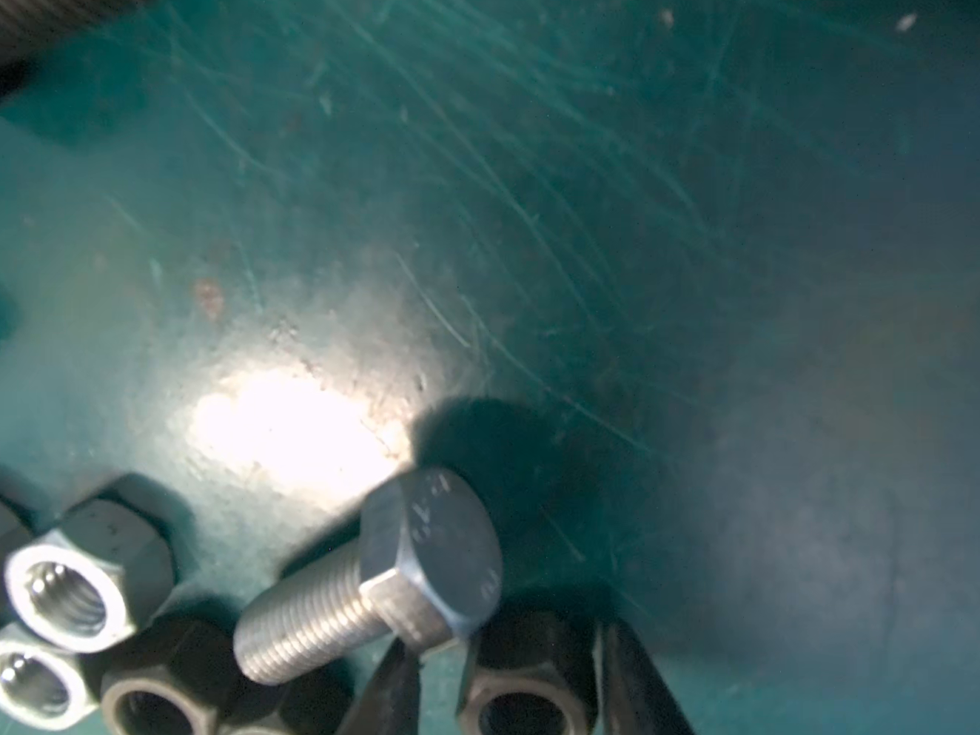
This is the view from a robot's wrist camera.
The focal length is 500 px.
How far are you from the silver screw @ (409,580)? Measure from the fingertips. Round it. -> 4cm
